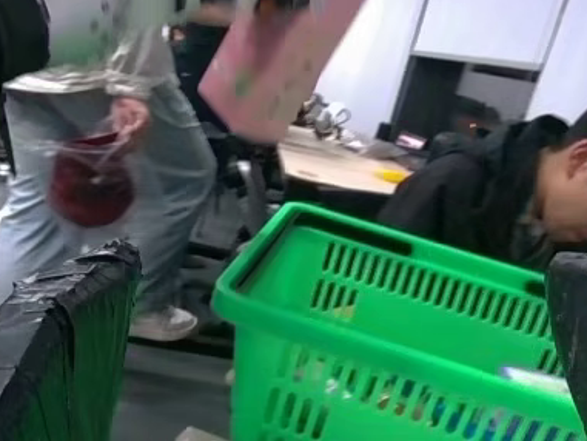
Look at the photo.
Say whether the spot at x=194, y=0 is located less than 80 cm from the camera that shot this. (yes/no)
yes
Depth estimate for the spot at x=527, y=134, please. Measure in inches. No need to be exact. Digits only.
38
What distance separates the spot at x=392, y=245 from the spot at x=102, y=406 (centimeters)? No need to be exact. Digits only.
63
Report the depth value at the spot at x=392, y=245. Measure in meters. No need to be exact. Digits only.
0.70
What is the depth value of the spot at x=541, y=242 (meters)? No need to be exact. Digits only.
0.96
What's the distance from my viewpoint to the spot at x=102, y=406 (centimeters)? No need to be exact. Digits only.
9
